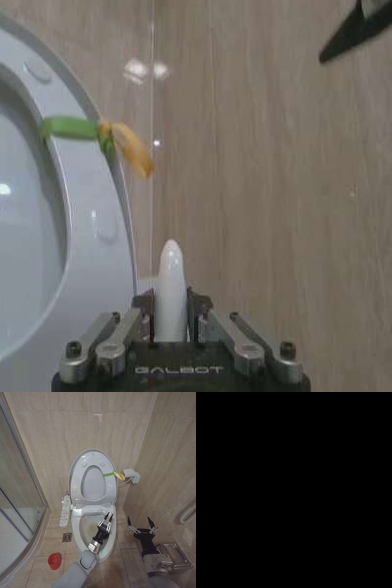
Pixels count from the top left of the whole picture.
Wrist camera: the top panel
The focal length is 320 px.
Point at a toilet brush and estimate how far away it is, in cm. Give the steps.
Location: (169, 298)
Edges: (155, 291), (186, 291)
Apparent size = 186 - 155 = 31 px
Real size ≈ 1.9 cm
Depth = focal length * real size / apparent size = 320 * 1.9 / 31 = 19.6 cm
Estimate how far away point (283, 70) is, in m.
0.641
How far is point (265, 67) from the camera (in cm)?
68.0
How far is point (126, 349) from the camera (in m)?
0.134
